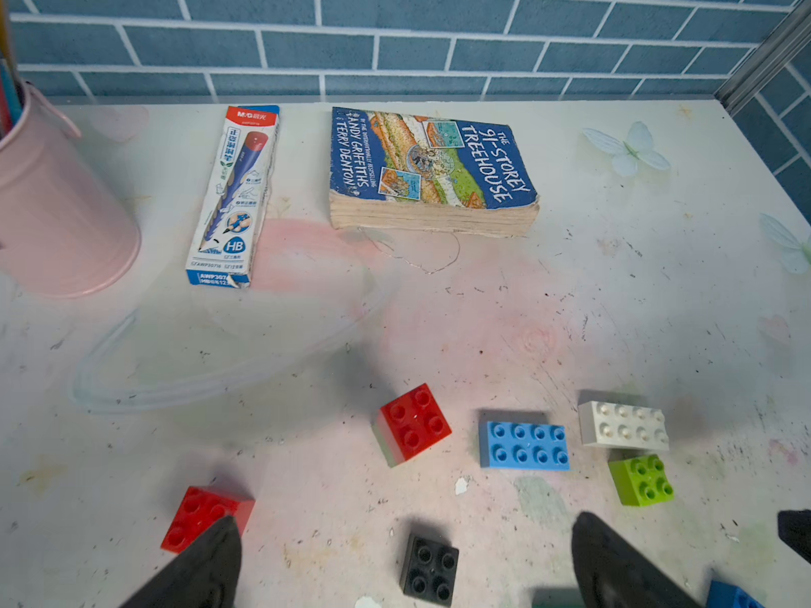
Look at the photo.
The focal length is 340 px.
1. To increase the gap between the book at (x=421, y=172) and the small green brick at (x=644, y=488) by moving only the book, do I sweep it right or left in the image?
Left
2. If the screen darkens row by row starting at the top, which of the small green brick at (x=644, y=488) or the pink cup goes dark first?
The pink cup
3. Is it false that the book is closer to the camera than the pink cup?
Yes
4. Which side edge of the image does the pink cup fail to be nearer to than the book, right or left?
Right
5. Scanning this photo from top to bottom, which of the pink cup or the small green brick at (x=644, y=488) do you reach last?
The small green brick
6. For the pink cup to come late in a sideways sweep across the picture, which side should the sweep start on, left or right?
Right
